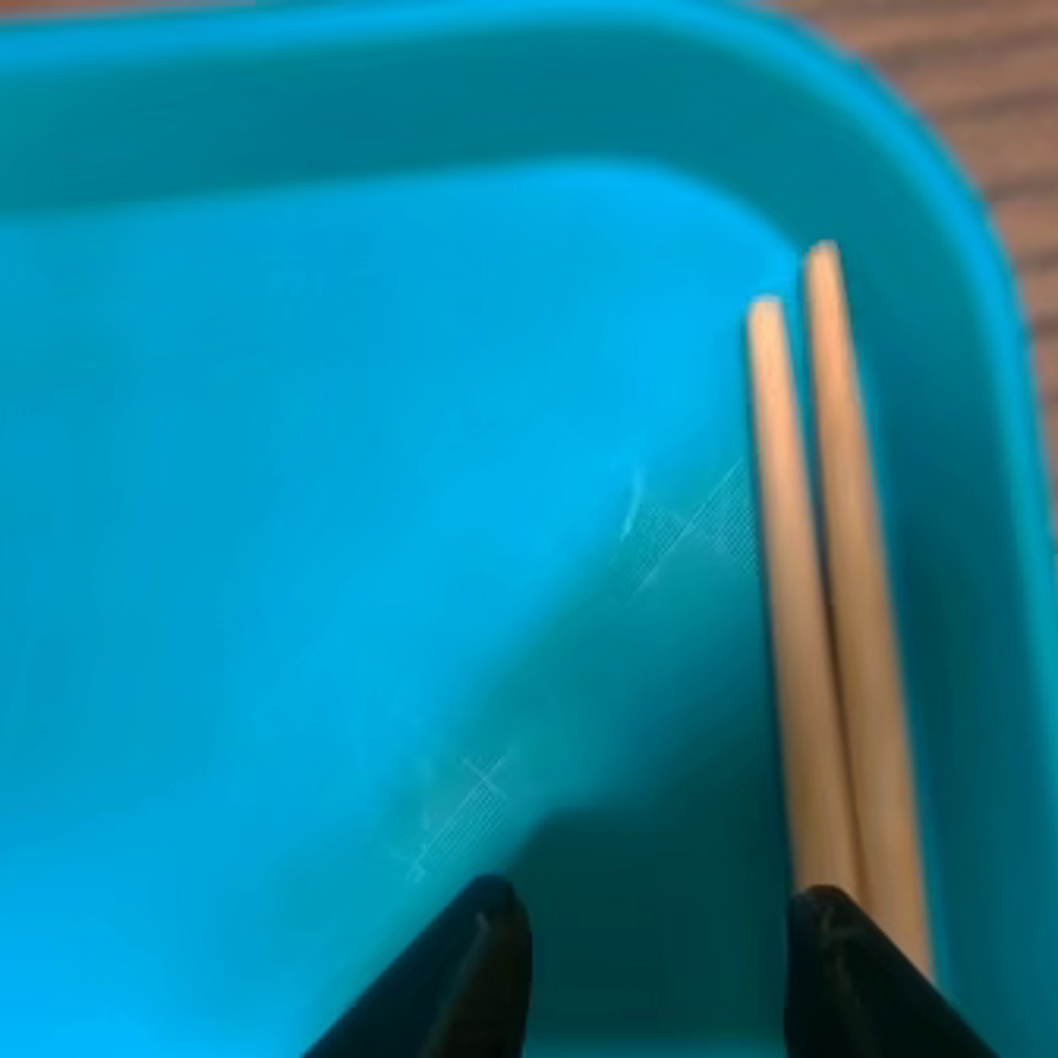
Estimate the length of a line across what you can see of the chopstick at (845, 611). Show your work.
Actual span ~ 1.3 cm
Edge pixels: (772, 619), (888, 608)
Span in pixels = sqrt((888 - 772)**2 + (619 - 608)**2) = 117 px
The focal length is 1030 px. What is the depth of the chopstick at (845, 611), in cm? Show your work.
Depth = focal length * actual span / span in pixels = 1030 * 1.3 / 117 = 11.4 cm
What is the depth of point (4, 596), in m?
0.123
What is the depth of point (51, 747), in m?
0.121
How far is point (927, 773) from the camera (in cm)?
11.8
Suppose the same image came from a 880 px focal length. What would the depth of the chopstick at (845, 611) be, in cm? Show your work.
Depth = focal length * actual span / span in pixels = 880 * 1.3 / 117 = 9.8 cm
